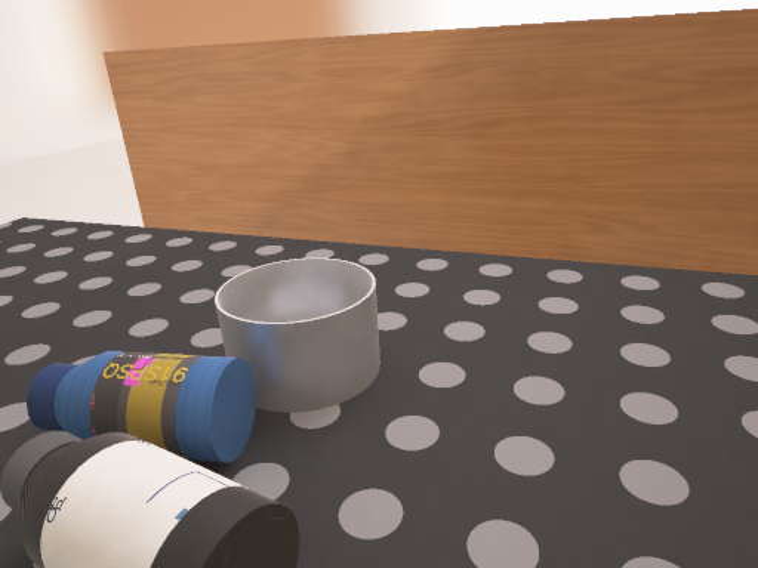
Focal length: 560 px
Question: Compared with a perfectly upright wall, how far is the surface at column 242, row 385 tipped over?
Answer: 0°

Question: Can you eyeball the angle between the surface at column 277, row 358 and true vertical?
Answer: 0°

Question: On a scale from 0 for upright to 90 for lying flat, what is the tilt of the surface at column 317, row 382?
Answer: 1°

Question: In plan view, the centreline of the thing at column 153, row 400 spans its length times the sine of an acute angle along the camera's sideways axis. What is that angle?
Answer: 78°

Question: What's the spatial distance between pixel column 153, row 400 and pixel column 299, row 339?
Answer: 66 millimeters

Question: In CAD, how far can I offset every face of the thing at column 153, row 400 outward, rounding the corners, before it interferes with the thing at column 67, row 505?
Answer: 11 millimeters

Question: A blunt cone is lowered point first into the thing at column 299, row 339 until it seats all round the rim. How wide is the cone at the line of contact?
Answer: 79 millimeters

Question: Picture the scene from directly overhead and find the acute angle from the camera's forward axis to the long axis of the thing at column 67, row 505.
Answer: 58°

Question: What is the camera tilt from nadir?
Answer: 66°

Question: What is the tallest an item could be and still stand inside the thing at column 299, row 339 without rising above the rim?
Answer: 45 millimeters

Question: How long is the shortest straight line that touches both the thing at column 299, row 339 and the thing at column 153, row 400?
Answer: 7 millimeters

